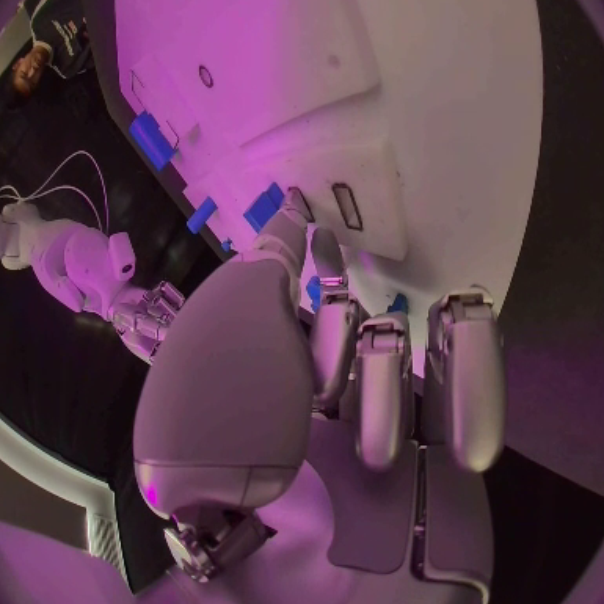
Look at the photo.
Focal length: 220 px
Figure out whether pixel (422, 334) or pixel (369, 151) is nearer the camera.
pixel (369, 151)
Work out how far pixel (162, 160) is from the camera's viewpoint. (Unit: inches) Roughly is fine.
about 8 inches
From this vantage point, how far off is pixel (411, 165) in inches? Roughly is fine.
about 3 inches
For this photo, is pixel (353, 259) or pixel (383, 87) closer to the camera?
pixel (383, 87)
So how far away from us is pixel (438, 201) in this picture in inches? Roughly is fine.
about 3 inches
